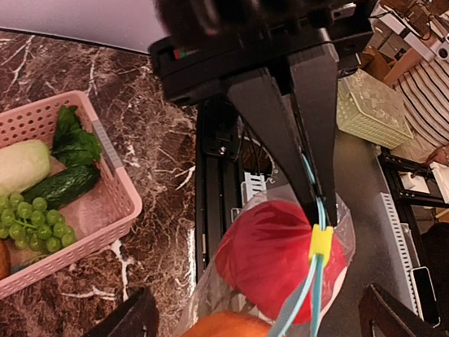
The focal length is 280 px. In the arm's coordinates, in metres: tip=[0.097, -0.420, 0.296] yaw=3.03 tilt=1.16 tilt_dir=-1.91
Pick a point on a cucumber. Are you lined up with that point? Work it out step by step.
Cucumber: at (67, 186)
Spot straight below the gripper: (157, 327)
Error right in the image ≈ -0.148 m
Error up in the image ≈ 0.145 m
Image right, in the arm's axes = (cos(yaw), sin(yaw)) = (cos(3.03), sin(3.03)) = (-0.994, 0.111)
Image up, in the arm's axes = (-sin(yaw), cos(yaw)) = (-0.111, -0.994)
Move = error right × image right + error up × image up = -0.148 × (-0.994, 0.111) + 0.145 × (-0.111, -0.994) = (0.131, -0.161) m
Goal = tip + move = (0.097, -0.420) + (0.131, -0.161) = (0.228, -0.581) m
Length of the move = √(0.131² + (-0.161)²) = 0.208 m
Lined up (within 0.02 m)? 0.208 ≥ 0.02, so no
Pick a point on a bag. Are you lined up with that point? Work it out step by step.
Bag: at (259, 265)
Spot straight below the gripper: (157, 327)
Error right in the image ≈ 0.014 m
Error up in the image ≈ 0.024 m
Image right, in the arm's axes = (cos(yaw), sin(yaw)) = (cos(3.03), sin(3.03)) = (-0.994, 0.111)
Image up, in the arm's axes = (-sin(yaw), cos(yaw)) = (-0.111, -0.994)
Move = error right × image right + error up × image up = 0.014 × (-0.994, 0.111) + 0.024 × (-0.111, -0.994) = (-0.017, -0.022) m
Goal = tip + move = (0.097, -0.420) + (-0.017, -0.022) = (0.080, -0.442) m
Length of the move = √((-0.017)² + (-0.022)²) = 0.028 m
Lined up (within 0.02 m)? 0.028 ≥ 0.02, so no
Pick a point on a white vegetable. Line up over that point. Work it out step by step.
White vegetable: at (24, 159)
Spot straight below the gripper: (157, 327)
Error right in the image ≈ -0.208 m
Error up in the image ≈ 0.146 m
Image right, in the arm's axes = (cos(yaw), sin(yaw)) = (cos(3.03), sin(3.03)) = (-0.994, 0.111)
Image up, in the arm's axes = (-sin(yaw), cos(yaw)) = (-0.111, -0.994)
Move = error right × image right + error up × image up = -0.208 × (-0.994, 0.111) + 0.146 × (-0.111, -0.994) = (0.191, -0.168) m
Goal = tip + move = (0.097, -0.420) + (0.191, -0.168) = (0.288, -0.588) m
Length of the move = √(0.191² + (-0.168)²) = 0.254 m
Already lined up (within 0.02 m)? 0.254 ≥ 0.02, so no
